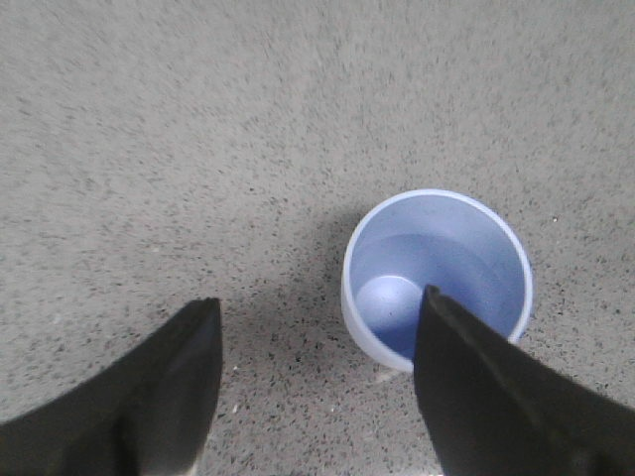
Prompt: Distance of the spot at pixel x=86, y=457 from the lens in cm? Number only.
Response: 6.3

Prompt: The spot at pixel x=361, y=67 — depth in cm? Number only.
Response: 36.8

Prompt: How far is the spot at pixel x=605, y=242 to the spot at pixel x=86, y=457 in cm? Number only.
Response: 33.8

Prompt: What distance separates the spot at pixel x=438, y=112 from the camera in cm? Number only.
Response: 35.6

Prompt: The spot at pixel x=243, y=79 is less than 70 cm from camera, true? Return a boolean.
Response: True

